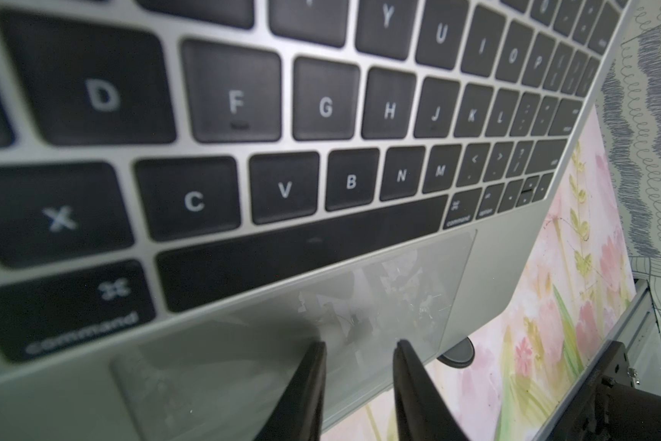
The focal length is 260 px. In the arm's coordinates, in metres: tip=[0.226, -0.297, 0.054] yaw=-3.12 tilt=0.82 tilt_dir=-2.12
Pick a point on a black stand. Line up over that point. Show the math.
Black stand: at (457, 357)
Spot straight below the gripper: (348, 348)
Error right in the image ~ 0.094 m
Error up in the image ~ -0.025 m
Image right, in the arm's axes = (cos(yaw), sin(yaw)) = (cos(-3.12), sin(-3.12)) = (-1.000, -0.022)
Image up, in the arm's axes = (-sin(yaw), cos(yaw)) = (0.022, -1.000)
Move = error right * image right + error up * image up = 0.094 * (-1.000, -0.022) + (-0.025) * (0.022, -1.000) = (-0.095, 0.023) m
Goal = tip + move = (0.226, -0.297) + (-0.095, 0.023) = (0.131, -0.274) m
Distance to move = sqrt((-0.095)**2 + 0.023**2) = 0.098 m
Lined up before moving (within 0.02 m)? 0.098 >= 0.02, so no
